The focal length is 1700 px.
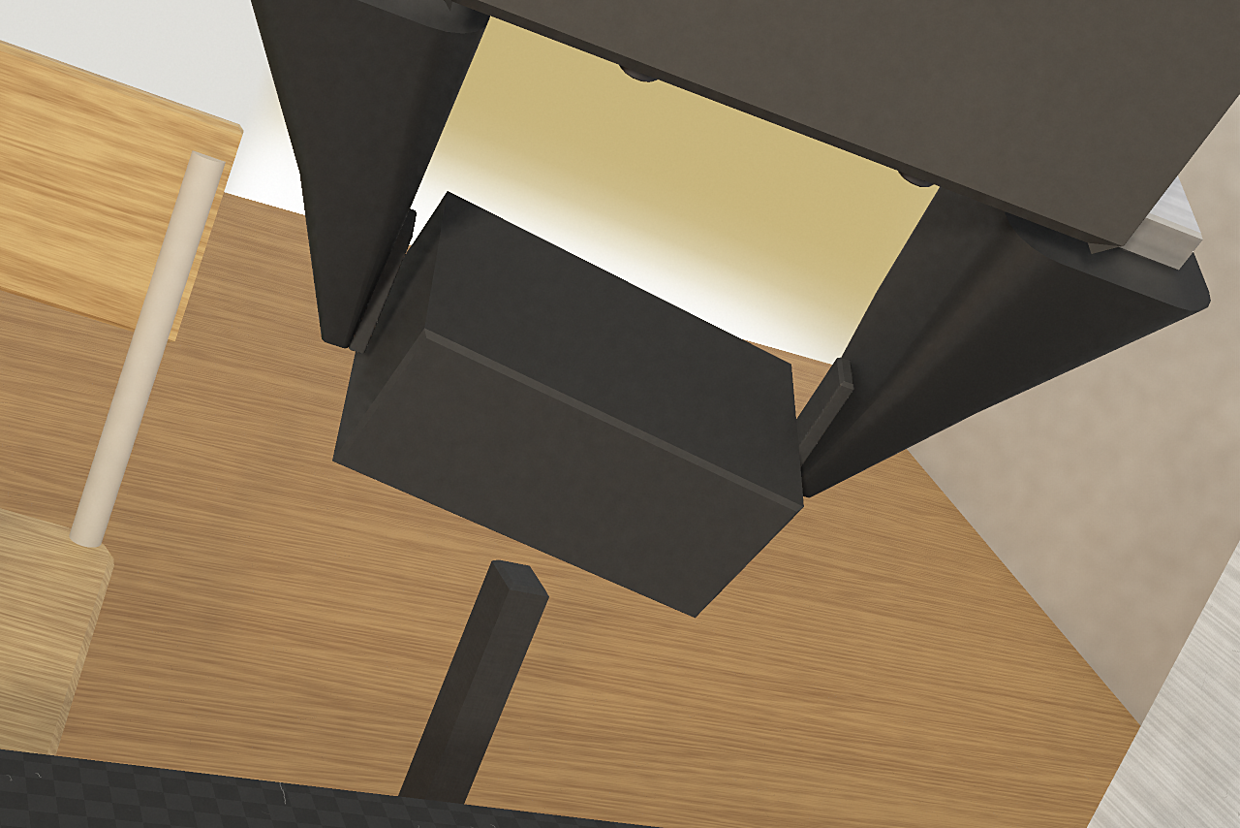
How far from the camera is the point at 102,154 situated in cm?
137.5

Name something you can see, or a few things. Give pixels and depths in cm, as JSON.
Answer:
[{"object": "block", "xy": [573, 411], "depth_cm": 21.9}]

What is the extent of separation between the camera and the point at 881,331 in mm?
230

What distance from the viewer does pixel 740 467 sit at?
228 mm

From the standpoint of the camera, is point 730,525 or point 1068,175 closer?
point 1068,175

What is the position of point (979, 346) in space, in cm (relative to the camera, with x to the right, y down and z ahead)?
(4.5, -0.8, 21.3)

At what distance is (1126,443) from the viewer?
3911 millimetres

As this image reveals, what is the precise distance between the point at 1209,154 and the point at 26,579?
3.259m

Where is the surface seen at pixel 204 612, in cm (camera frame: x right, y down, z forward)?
(-59.7, 28.5, 244.1)

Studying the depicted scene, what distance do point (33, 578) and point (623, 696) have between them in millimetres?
1445

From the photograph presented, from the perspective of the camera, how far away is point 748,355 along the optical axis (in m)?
0.248

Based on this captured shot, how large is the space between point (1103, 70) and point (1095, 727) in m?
3.427

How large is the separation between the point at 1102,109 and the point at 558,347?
0.255 ft

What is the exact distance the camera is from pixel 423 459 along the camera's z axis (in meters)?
0.225

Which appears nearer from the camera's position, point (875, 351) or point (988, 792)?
point (875, 351)

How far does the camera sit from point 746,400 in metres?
0.240

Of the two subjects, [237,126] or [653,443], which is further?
[237,126]

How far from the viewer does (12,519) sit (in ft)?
4.817
